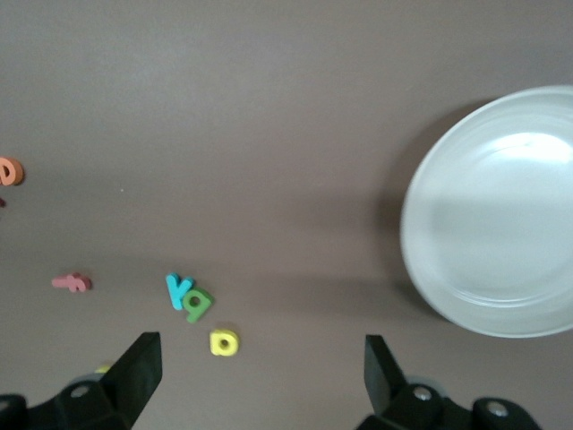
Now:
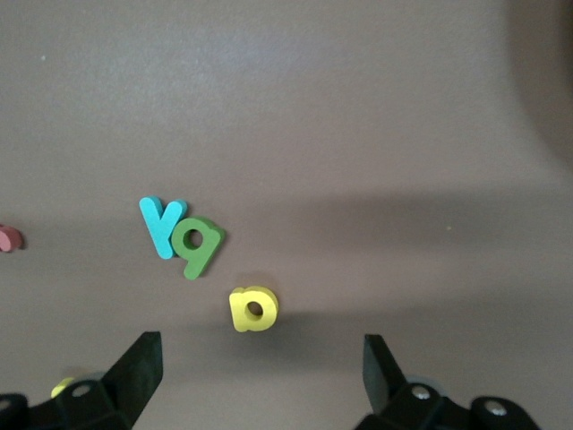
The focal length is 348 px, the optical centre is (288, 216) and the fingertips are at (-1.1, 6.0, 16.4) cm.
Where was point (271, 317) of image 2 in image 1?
[234, 349]
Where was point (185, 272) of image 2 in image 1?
[187, 318]
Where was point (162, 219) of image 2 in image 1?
[178, 288]
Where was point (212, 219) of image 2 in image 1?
[207, 290]
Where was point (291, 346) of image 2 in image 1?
[244, 366]
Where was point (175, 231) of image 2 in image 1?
[185, 296]
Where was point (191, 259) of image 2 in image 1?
[192, 312]
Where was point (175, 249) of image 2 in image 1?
[183, 305]
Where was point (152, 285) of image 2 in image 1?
[166, 322]
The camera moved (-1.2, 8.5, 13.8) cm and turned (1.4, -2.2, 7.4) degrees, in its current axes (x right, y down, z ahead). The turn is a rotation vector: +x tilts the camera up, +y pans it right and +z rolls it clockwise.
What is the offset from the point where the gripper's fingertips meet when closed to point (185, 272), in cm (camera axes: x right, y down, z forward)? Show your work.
Same point in image 1: (187, 318)
Lens distortion: small
Without the rotation = (187, 318) rotated by (-1.4, 2.2, -7.4) degrees = (215, 338)
Shift in y = 338 − 272 = 66 px
Pixels from centre = 338 − 216 = 122 px
Depth = (focal length × move down − pixels from centre × move ahead) ÷ shift = (348 × 8.5 − 122 × 13.8) ÷ 66 = (2958 − 1683.6) ÷ 66 = 1274.4 ÷ 66 = 19.3 cm
Right of the camera = (x − centre x) × depth ÷ focal length = (185 − 288) × 19.3 ÷ 348 = -5.7 cm
Down from the camera = (y − centre y) × depth ÷ focal length = (272 − 216) × 19.3 ÷ 348 = 3.1 cm
From the fingertips = (right, down, depth) − fingertips = (-5.7, 3.1, 19.3) − (-1.1, 6.0, 16.4) = (-4.6, -2.9, 2.9) cm
Is that point where the fingertips would close? no
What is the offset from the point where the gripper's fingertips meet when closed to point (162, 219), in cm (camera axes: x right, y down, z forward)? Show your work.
Same point in image 1: (178, 288)
Lens distortion: small
Without the rotation = (178, 288) rotated by (-1.4, 2.2, -7.4) degrees = (203, 309)
Shift in y = 309 − 219 = 90 px
Pixels from centre = 309 − 216 = 93 px
Depth = (focal length × move down − pixels from centre × move ahead) ÷ shift = (348 × 8.5 − 93 × 13.8) ÷ 90 = (2958 − 1283.4) ÷ 90 = 1674.6 ÷ 90 = 18.6 cm
Right of the camera = (x − centre x) × depth ÷ focal length = (162 − 288) × 18.6 ÷ 348 = -6.7 cm
Down from the camera = (y − centre y) × depth ÷ focal length = (219 − 216) × 18.6 ÷ 348 = 0.2 cm
From the fingertips = (right, down, depth) − fingertips = (-6.7, 0.2, 18.6) − (-1.1, 6.0, 16.4) = (-5.6, -5.8, 2.2) cm
Is that point where the fingertips would close? no
